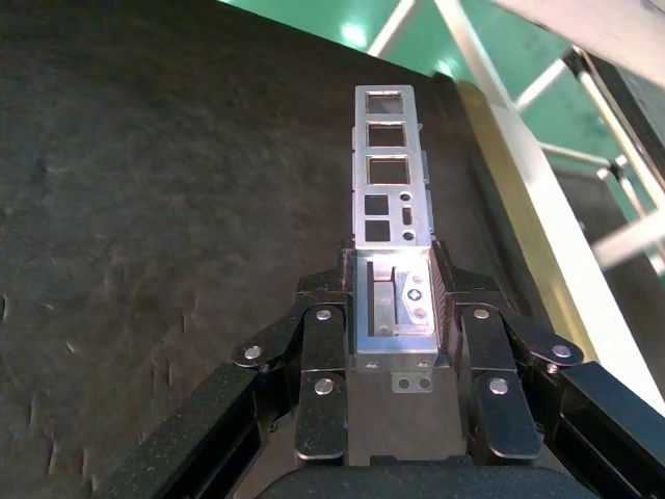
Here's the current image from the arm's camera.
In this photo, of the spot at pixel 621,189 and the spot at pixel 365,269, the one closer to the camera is the spot at pixel 365,269.
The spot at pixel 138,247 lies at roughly 21.1 cm from the camera.
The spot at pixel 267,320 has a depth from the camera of 22.4 cm.
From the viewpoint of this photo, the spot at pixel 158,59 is 26.1 cm away.
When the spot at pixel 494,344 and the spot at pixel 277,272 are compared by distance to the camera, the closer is the spot at pixel 494,344.
